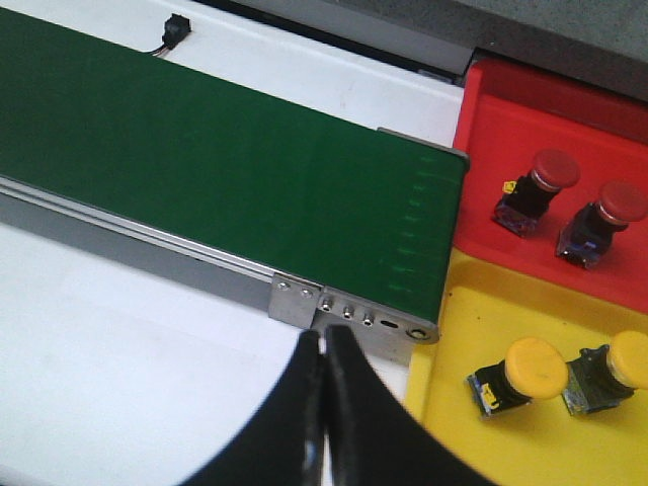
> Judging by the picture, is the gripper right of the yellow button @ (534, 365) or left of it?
left
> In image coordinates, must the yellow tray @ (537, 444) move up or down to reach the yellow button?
up
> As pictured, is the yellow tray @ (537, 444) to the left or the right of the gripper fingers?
right
